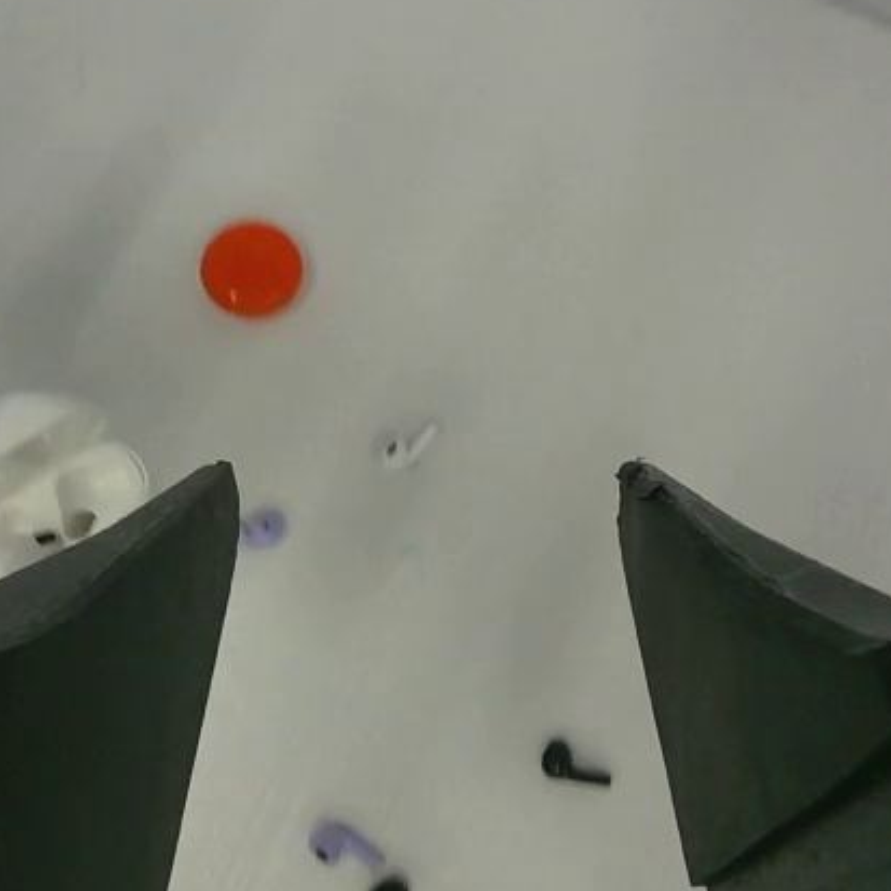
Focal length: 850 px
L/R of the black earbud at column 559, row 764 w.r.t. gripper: right
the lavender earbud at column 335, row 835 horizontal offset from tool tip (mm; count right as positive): -41
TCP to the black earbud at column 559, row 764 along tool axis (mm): 20
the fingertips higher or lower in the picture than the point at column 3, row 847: higher
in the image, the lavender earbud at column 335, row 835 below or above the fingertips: below
